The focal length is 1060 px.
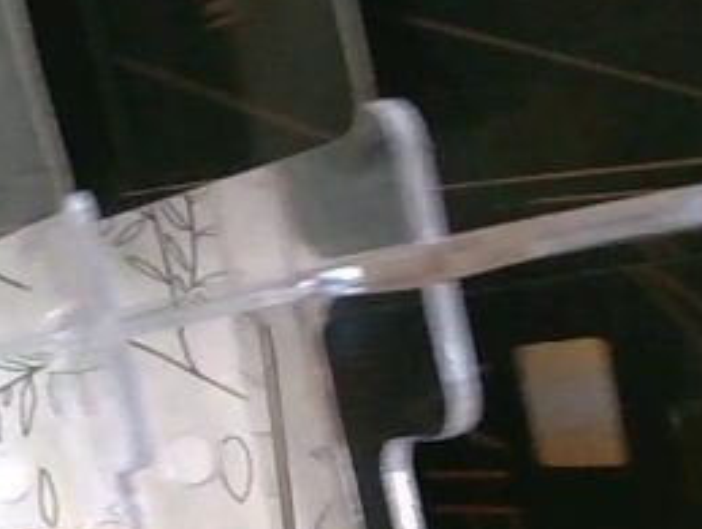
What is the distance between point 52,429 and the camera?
166 mm

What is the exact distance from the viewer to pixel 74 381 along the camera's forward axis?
167mm

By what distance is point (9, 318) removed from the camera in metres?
0.17

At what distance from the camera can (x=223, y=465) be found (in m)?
0.17

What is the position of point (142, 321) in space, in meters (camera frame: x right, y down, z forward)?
(-0.034, 0.009, 0.169)

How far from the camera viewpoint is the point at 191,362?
171 mm

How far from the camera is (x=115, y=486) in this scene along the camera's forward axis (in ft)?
0.55

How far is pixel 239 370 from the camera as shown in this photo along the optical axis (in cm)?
17.3

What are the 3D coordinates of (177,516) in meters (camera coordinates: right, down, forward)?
(-0.029, 0.042, 0.170)

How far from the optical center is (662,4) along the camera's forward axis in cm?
7.2
